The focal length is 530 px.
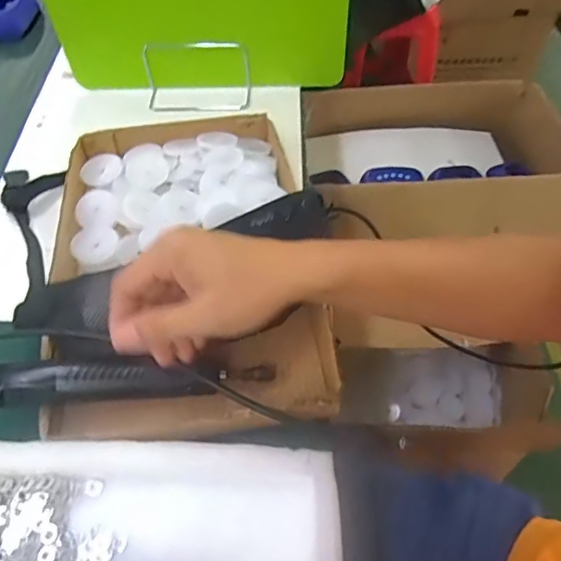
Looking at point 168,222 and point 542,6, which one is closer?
point 168,222

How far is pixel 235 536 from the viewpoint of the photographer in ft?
1.286

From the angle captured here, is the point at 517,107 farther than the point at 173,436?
Yes

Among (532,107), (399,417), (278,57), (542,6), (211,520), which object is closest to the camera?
(211,520)

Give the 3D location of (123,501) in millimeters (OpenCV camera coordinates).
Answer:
(-121, 171, 408)

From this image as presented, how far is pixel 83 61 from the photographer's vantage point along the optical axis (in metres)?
0.759

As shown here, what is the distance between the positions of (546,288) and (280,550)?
0.950 feet

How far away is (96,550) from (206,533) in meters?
0.082

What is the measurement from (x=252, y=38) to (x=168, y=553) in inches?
25.55

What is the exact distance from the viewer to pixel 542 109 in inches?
53.27

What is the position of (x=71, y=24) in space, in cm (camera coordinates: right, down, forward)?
(-28.4, -34.8, 71.9)

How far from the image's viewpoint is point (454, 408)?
3.640ft

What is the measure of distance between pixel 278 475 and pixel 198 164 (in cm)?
39.6

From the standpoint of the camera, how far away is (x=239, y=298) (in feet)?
1.175

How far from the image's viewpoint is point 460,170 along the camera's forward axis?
4.229 feet

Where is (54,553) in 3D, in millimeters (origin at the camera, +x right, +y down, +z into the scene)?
(-166, 201, 388)

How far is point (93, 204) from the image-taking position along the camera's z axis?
60.6 cm

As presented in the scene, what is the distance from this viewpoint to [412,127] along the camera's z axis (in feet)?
4.710

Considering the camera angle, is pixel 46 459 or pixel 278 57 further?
pixel 278 57

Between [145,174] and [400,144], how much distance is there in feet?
3.167

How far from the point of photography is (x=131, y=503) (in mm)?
408

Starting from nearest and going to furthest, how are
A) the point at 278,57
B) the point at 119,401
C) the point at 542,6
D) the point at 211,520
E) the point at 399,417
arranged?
the point at 211,520, the point at 119,401, the point at 278,57, the point at 399,417, the point at 542,6

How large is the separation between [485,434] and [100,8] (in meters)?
0.788
